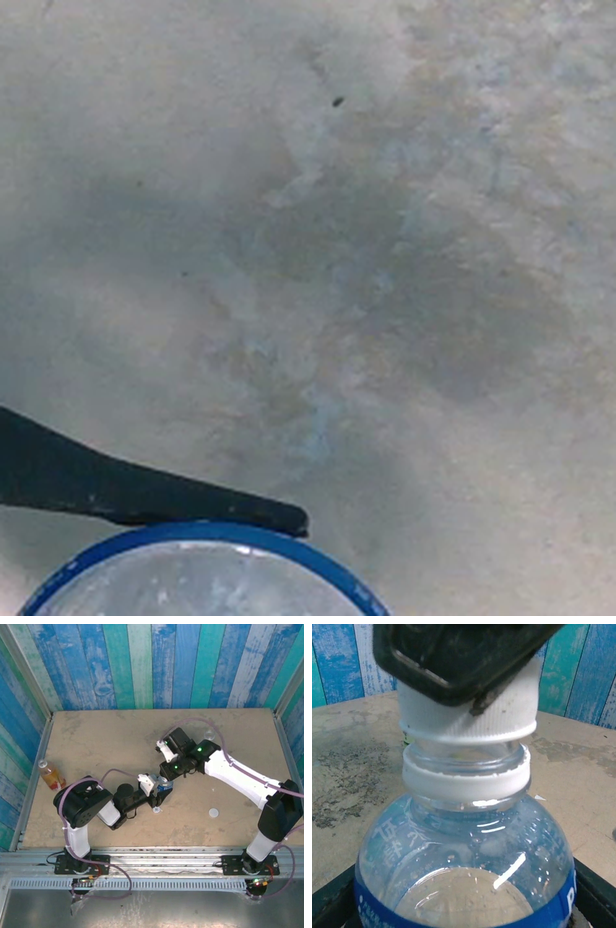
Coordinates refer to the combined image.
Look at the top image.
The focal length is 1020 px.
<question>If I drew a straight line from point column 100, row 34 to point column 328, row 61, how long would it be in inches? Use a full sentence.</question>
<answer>Taking depth into account, point column 100, row 34 and point column 328, row 61 are 2.4 inches apart.</answer>
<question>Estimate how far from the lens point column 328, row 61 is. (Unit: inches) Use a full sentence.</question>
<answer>The distance between the lens and point column 328, row 61 is 10.5 inches.</answer>
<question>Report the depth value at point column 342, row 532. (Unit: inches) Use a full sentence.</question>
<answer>The camera depth at point column 342, row 532 is 9.8 inches.</answer>
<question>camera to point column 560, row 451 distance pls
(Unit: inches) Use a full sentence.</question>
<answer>The distance from the camera to point column 560, row 451 is 9.9 inches.</answer>
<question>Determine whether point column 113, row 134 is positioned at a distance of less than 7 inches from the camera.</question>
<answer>No.</answer>
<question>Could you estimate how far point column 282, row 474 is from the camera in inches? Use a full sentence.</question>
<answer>The estimated depth of point column 282, row 474 from the camera is 9.9 inches.</answer>
